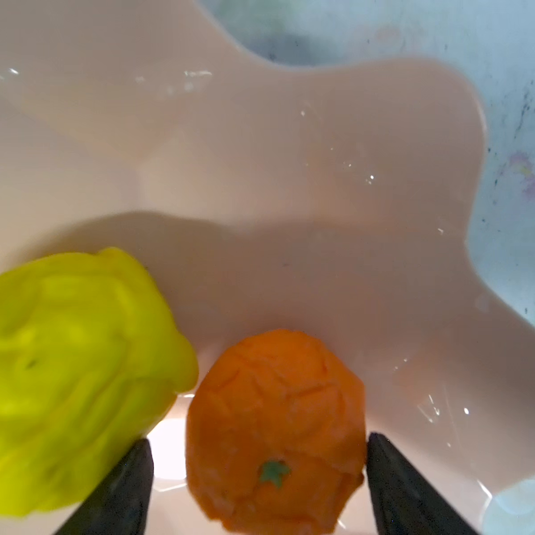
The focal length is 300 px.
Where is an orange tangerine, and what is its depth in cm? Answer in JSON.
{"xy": [275, 407], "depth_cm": 8.6}
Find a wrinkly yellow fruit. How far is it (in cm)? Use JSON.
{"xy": [43, 379], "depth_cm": 7.1}
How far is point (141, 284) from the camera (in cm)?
8.8
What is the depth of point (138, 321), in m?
0.08
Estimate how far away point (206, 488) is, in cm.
8.8
